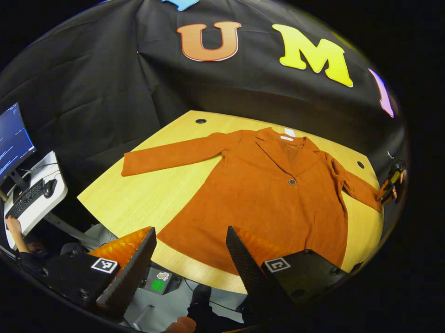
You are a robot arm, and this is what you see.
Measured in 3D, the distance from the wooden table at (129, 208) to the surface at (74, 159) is 74.0 centimeters.
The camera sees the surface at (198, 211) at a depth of 31.3 centimeters.
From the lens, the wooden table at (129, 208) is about 30.0 centimeters away.
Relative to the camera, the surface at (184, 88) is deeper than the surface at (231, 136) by 12.0 centimeters.
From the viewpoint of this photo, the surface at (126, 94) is 60.6 centimeters away.
